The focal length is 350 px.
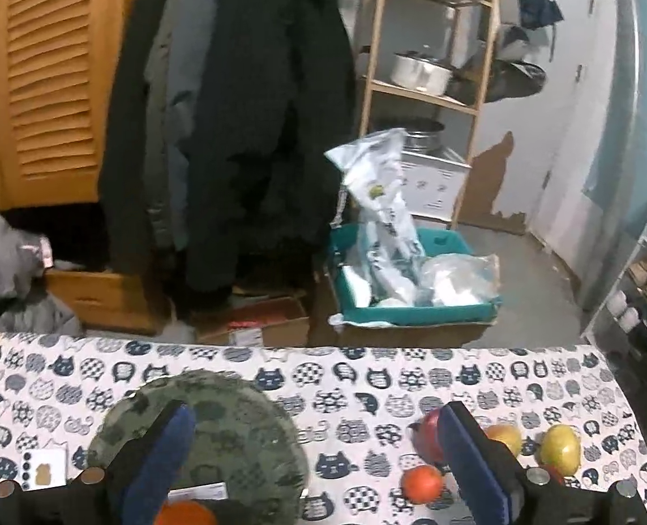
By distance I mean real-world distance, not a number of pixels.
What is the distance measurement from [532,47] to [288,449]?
1940mm

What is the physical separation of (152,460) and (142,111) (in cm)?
60.3

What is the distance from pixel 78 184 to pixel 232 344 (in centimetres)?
52.5

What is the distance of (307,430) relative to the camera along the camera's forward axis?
375 mm

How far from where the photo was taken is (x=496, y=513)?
0.059 meters

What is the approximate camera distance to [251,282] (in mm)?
967

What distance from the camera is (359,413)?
0.395 metres

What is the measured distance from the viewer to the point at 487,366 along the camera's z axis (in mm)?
493

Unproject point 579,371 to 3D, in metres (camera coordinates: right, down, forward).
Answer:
(0.492, 0.187, 0.507)

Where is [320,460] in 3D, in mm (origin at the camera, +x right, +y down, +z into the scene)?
(-3, 219, 341)

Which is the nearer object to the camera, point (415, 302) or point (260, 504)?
point (260, 504)

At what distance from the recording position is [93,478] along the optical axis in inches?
2.36

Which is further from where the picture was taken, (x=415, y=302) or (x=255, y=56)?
(x=415, y=302)

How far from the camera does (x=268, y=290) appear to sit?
94.4cm

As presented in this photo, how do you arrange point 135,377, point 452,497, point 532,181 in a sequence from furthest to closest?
point 532,181 → point 135,377 → point 452,497

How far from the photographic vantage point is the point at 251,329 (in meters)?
0.786

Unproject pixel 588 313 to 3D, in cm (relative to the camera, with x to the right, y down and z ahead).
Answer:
(130.8, 19.7, 133.1)

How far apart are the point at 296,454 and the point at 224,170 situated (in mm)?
428

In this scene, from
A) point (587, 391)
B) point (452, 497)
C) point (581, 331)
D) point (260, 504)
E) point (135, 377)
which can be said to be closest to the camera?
point (260, 504)

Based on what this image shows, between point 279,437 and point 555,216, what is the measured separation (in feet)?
6.532

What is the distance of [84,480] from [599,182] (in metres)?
2.072

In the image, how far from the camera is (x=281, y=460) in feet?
1.124

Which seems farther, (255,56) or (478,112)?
(478,112)
